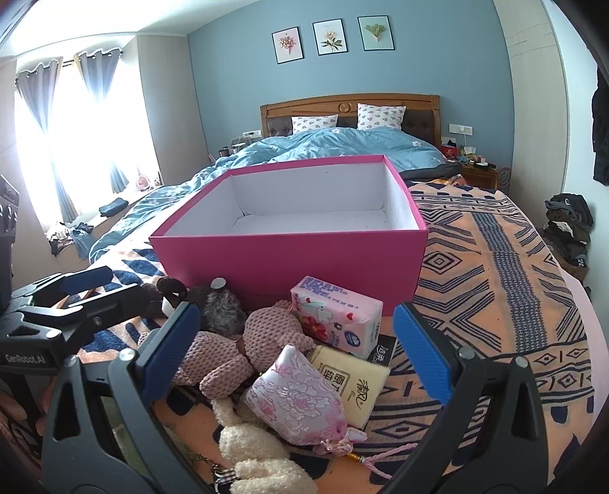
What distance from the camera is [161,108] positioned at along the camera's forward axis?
202.9 cm

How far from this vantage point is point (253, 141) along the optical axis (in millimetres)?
2517

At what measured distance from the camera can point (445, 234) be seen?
0.32 meters

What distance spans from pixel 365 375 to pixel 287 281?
0.11 meters

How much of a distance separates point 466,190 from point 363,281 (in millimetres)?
471

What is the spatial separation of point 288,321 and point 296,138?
74.73 inches

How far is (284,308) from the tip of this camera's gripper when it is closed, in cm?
8.4

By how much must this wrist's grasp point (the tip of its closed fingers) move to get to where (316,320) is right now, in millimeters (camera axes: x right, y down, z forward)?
(16, 31, 54)

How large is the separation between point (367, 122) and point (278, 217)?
1.69 meters

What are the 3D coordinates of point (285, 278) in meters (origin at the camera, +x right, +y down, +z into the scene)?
(-0.009, 0.037, 0.213)

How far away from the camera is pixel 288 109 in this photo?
213.3 centimetres

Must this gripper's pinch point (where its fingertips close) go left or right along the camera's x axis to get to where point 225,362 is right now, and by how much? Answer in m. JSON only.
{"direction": "left", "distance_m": 0.058}

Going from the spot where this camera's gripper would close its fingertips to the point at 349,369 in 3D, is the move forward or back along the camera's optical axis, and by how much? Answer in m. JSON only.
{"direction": "forward", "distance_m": 0.020}

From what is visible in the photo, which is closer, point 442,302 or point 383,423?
point 383,423

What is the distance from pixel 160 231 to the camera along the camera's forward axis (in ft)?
0.88

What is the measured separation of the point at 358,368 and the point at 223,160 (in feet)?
5.92

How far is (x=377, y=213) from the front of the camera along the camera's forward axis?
393mm

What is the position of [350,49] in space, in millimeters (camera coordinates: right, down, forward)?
(515, -1767, 1622)

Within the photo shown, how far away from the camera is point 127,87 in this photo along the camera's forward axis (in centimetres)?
168.8

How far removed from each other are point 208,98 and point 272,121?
1.04 meters

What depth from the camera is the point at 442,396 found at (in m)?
0.05

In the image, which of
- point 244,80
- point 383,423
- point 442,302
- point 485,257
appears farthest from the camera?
point 244,80

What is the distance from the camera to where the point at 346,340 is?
168 millimetres

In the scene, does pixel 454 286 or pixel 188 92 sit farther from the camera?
pixel 188 92

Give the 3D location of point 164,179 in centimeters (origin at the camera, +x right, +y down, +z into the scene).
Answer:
(-147.4, -65.6, 228.7)

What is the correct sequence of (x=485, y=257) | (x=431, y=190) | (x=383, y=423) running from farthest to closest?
(x=431, y=190), (x=485, y=257), (x=383, y=423)

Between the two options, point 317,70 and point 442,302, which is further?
point 317,70
